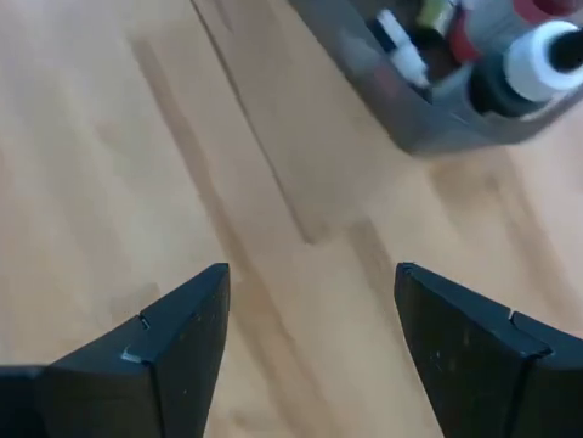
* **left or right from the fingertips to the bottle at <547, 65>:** Right
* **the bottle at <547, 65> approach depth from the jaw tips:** 6.7 cm
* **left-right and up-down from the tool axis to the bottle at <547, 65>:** 9.1 cm to the right, then 5.8 cm up
